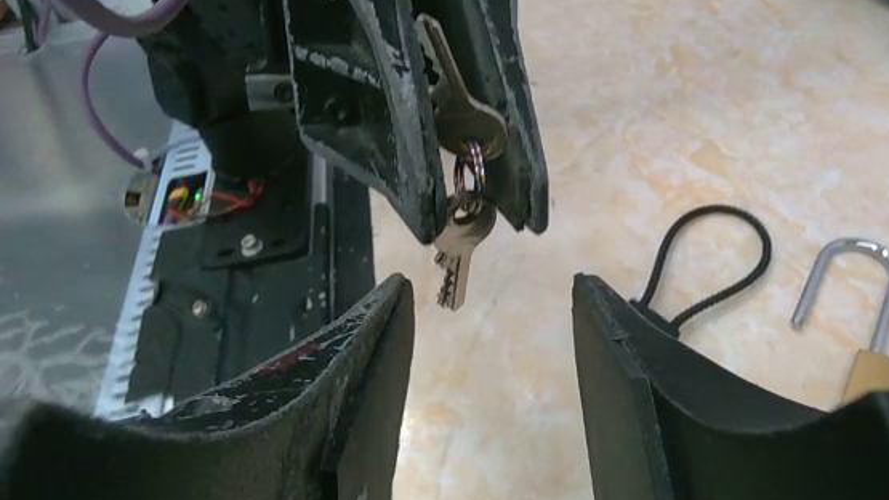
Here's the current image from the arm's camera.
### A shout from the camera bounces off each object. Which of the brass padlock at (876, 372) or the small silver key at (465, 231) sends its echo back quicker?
The small silver key

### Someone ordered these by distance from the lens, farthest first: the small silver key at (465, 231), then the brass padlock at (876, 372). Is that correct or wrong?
Wrong

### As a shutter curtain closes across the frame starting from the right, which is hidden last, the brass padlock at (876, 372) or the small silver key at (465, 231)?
The small silver key

